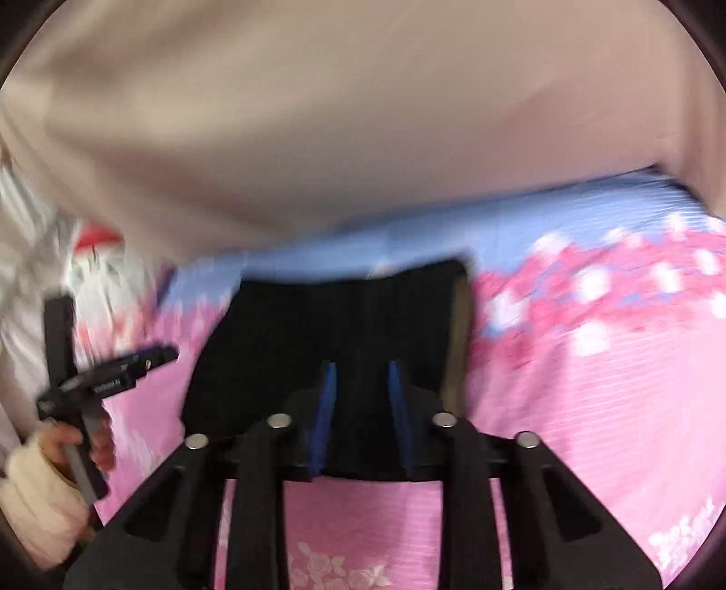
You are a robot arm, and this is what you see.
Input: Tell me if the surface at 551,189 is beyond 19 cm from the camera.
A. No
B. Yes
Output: B
